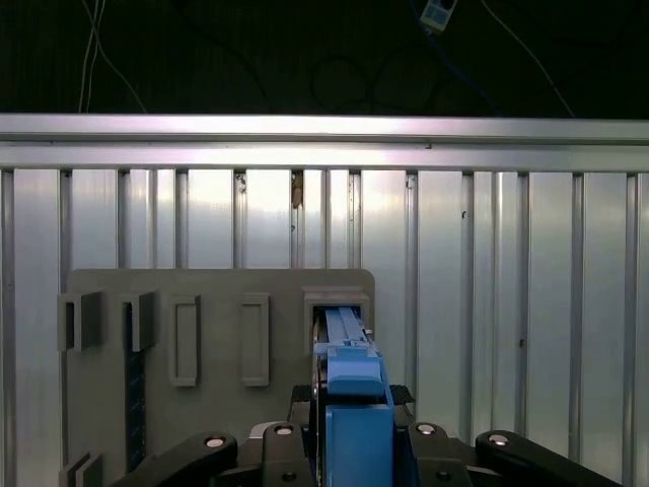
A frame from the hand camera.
1. Let me know the depth of the holder @ x=219, y=289.
27.0 centimeters
2. Let me know the depth of point x=530, y=160.
28.4 centimeters
3. Let me know the depth of point x=499, y=316.
28.6 centimeters
4. Let me know the depth of point x=592, y=152.
28.4 centimeters
